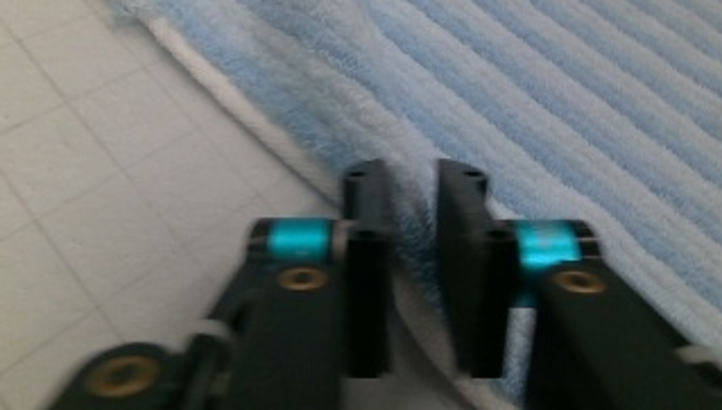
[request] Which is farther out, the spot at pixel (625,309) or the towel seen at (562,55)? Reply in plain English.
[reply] Of the pair the spot at pixel (625,309) and the towel seen at (562,55), the one farther out is the towel seen at (562,55).
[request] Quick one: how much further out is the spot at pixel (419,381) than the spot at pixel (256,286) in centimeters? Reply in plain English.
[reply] The depth of the spot at pixel (419,381) exceeds that of the spot at pixel (256,286) by 2.4 cm.
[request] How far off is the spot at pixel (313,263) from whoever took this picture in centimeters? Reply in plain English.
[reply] By my estimate, the spot at pixel (313,263) is 7.1 cm from the camera.
